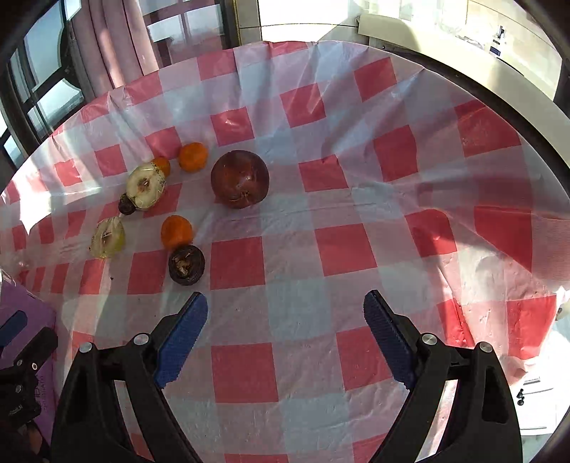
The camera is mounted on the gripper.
The spot at (195, 68) appears at a camera distance of 213 millimetres.
The actual distance between the spot at (298, 289) and the spot at (208, 151) is close to 246 millimetres.
The camera sees the spot at (205, 167) at a depth of 290 millimetres.
The spot at (124, 232) lies at roughly 231 millimetres from the camera.
Along the camera's viewing axis, the spot at (298, 289) is 191 millimetres out.
Of the spot at (135, 137) and the spot at (178, 220), the shallower in depth is the spot at (178, 220).
